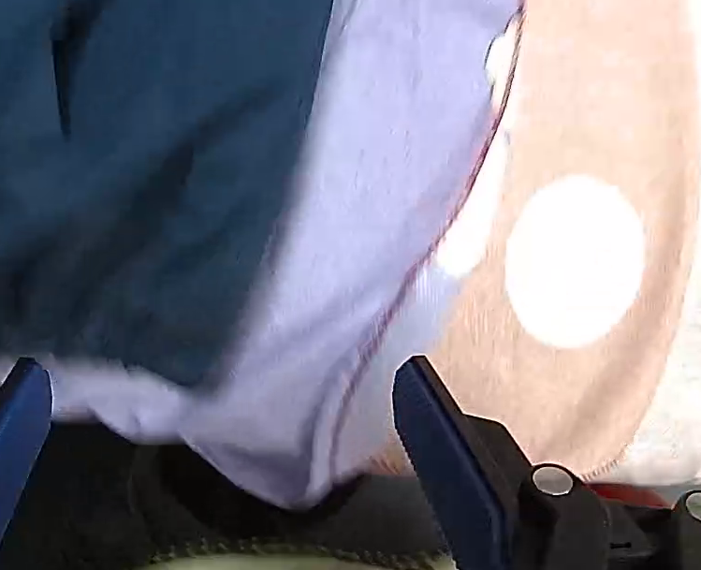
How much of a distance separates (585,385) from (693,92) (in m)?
0.149

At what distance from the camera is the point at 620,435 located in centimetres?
26.1

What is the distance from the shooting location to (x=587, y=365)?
0.250 m

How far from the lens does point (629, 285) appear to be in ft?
0.810

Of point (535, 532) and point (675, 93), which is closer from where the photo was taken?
point (535, 532)

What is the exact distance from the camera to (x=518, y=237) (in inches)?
9.49

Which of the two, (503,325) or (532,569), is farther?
(503,325)

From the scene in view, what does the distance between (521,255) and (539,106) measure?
6.4 centimetres

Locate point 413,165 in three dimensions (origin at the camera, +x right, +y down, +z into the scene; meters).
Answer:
(0.026, -0.048, 0.230)

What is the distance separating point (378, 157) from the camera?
8.97 inches

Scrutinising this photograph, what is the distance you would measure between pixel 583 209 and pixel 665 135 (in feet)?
0.195

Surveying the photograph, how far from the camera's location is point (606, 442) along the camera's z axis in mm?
261

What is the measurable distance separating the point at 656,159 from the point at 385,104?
134 millimetres

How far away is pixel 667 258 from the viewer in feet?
0.809

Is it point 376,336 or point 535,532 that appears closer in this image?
point 535,532

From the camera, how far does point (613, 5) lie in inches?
9.15

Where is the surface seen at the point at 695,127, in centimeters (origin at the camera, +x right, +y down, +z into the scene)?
(17.4, -6.8, 23.9)

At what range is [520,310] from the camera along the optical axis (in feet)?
0.803

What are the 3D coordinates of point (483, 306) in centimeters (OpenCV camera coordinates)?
(5.7, 1.0, 24.2)

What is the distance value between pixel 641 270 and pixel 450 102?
0.119 metres
